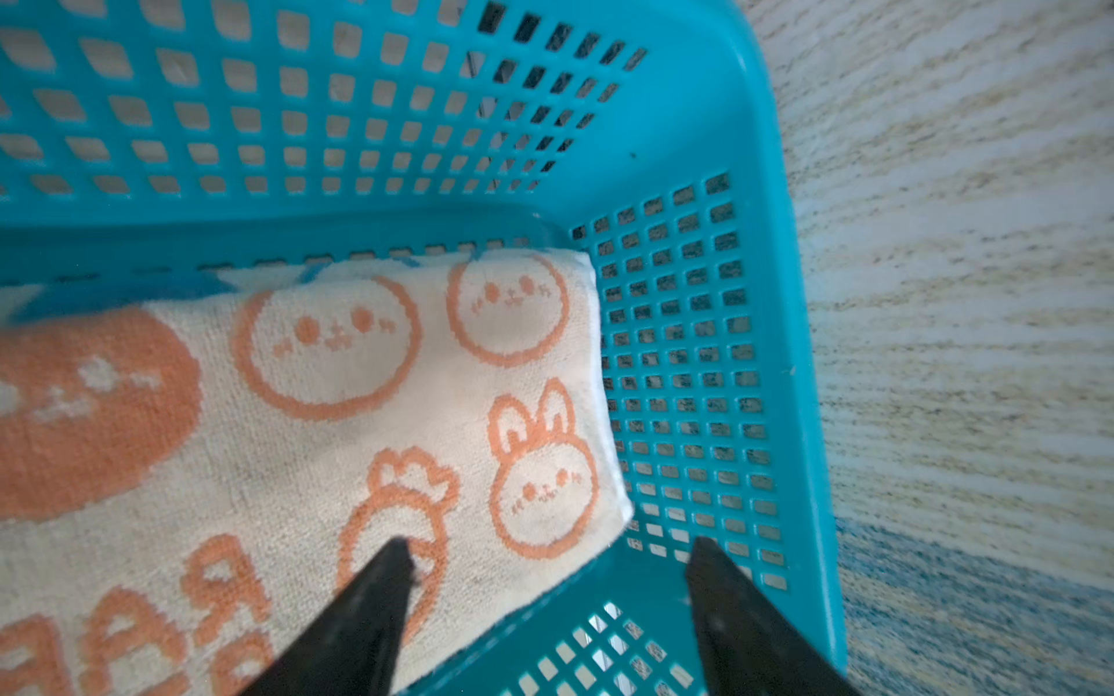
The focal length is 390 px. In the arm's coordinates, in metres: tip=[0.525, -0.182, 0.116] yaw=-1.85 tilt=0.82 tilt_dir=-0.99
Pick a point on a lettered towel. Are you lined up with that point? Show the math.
Lettered towel: at (230, 438)
Spot straight below the gripper: (459, 512)
Gap right in the image ≈ -0.064 m
Gap up in the image ≈ 0.028 m
Image right, in the arm's axes = (cos(yaw), sin(yaw)) = (cos(-1.85), sin(-1.85)) = (-0.276, -0.961)
Image up, in the arm's axes = (-sin(yaw), cos(yaw)) = (0.961, -0.276)
Move = gap right * image right + gap up * image up = -0.064 * (-0.276, -0.961) + 0.028 * (0.961, -0.276) = (0.045, 0.054) m
New position = tip + move = (0.525, -0.182) + (0.045, 0.054) = (0.570, -0.128) m
Length of the move = sqrt(0.045^2 + 0.054^2) = 0.070 m
Lined up (within 0.02 m)? 0.070 >= 0.02, so no
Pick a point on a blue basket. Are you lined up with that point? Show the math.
Blue basket: at (222, 134)
Spot straight below the gripper: (459, 512)
Gap right in the image ≈ -0.071 m
Gap up in the image ≈ 0.101 m
Image right, in the arm's axes = (cos(yaw), sin(yaw)) = (cos(-1.85), sin(-1.85)) = (-0.276, -0.961)
Image up, in the arm's axes = (-sin(yaw), cos(yaw)) = (0.961, -0.276)
Move = gap right * image right + gap up * image up = -0.071 * (-0.276, -0.961) + 0.101 * (0.961, -0.276) = (0.117, 0.040) m
New position = tip + move = (0.525, -0.182) + (0.117, 0.040) = (0.642, -0.142) m
Length of the move = sqrt(0.117^2 + 0.040^2) = 0.124 m
Lined up (within 0.02 m)? 0.124 >= 0.02, so no
